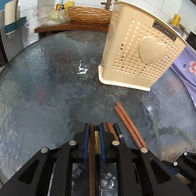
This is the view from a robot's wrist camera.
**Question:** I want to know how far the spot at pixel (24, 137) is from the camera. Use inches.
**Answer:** From the lens, the spot at pixel (24, 137) is about 3.8 inches away.

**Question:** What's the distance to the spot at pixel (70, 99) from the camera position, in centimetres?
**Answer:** Looking through the camera, the spot at pixel (70, 99) is about 15.2 centimetres away.

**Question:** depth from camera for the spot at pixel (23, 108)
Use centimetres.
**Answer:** The spot at pixel (23, 108) appears at a camera distance of 12.2 centimetres.

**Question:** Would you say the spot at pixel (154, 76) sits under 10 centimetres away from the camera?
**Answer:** no

